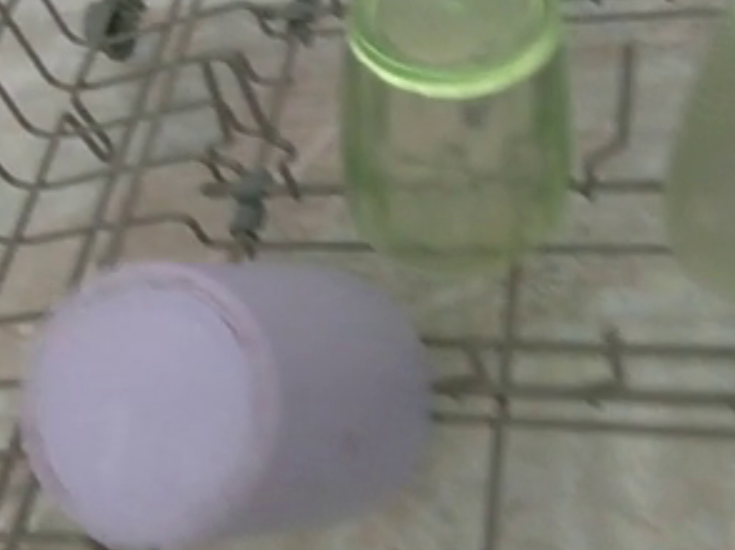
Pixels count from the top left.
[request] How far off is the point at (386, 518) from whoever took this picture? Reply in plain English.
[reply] It's 0.346 m away.
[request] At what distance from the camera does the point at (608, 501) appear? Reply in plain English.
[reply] Its depth is about 0.334 m.
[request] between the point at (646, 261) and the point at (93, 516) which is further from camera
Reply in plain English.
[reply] It would be the point at (646, 261).
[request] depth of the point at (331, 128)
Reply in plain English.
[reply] It's about 0.434 m away.
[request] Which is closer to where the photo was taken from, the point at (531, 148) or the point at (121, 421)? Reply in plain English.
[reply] Closer: the point at (121, 421)
